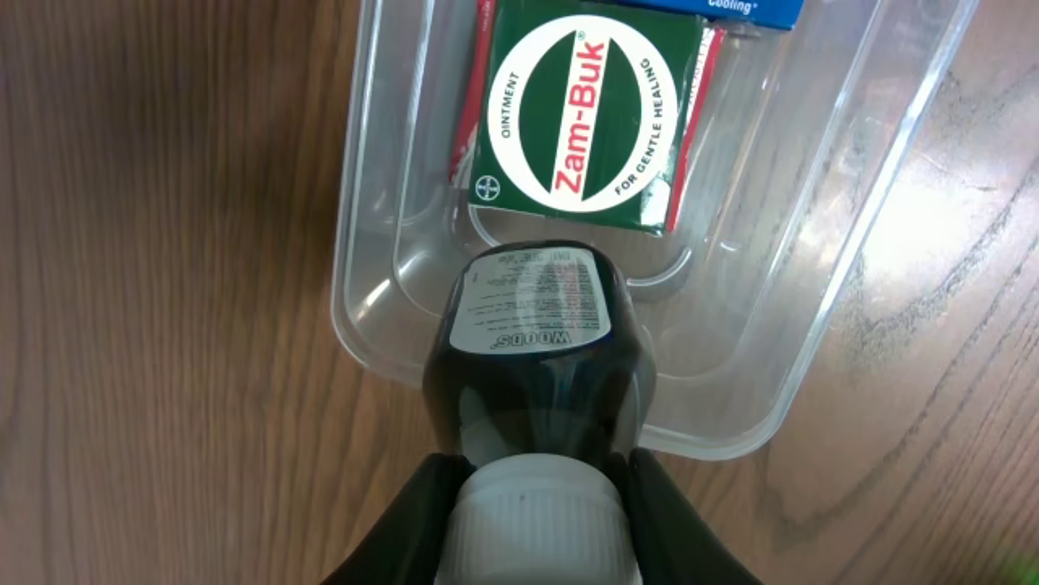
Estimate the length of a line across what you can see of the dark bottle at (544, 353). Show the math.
Real span ≈ 4.5 cm
Edges: (431, 351), (649, 356)
Span in the image = √((649 - 431)² + (356 - 351)²) = 218 px
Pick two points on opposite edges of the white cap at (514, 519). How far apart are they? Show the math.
Real span ≈ 2.6 cm
Edges: (450, 519), (625, 519)
Span in the image = 625 - 450 = 175 px
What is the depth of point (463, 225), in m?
0.240
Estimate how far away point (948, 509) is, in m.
0.257
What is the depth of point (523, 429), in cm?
9.0
